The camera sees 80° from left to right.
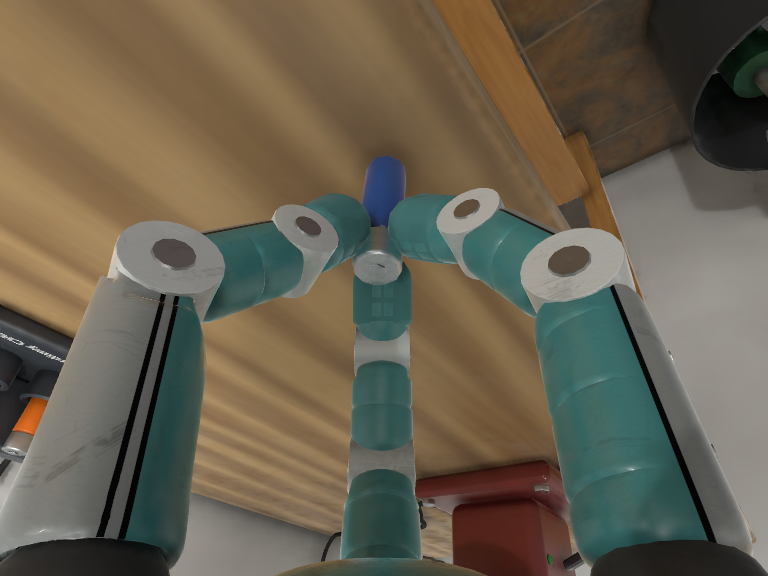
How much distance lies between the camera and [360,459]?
0.121 m

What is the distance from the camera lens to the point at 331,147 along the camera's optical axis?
6.68 inches

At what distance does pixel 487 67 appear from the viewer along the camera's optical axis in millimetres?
791

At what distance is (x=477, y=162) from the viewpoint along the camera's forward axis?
0.558ft

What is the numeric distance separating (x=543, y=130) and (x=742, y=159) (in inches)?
13.52

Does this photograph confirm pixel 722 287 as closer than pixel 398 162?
No

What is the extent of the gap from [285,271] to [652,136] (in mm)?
1265

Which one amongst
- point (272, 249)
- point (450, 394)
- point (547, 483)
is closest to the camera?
point (272, 249)

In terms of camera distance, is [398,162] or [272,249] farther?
[398,162]

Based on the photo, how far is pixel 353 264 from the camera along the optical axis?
0.414ft

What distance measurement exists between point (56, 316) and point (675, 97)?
942mm

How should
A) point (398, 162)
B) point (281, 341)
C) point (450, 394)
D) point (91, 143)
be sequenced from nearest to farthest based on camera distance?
point (398, 162)
point (91, 143)
point (281, 341)
point (450, 394)

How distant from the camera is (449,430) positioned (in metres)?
0.367

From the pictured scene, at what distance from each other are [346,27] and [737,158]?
36.94 inches

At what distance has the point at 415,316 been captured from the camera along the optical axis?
0.249 meters

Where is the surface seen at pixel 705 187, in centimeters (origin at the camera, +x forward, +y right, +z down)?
(100.7, 70.9, -22.2)

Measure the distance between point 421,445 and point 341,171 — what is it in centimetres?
28.9

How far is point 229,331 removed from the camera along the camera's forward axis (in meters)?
0.275

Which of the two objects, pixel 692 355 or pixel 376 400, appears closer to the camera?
pixel 376 400

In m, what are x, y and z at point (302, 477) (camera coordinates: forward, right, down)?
(0.496, -0.088, 0.206)

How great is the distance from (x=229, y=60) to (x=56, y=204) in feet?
0.382

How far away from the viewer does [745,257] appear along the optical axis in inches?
34.47

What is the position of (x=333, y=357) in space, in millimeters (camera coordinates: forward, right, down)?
(290, -32, 44)
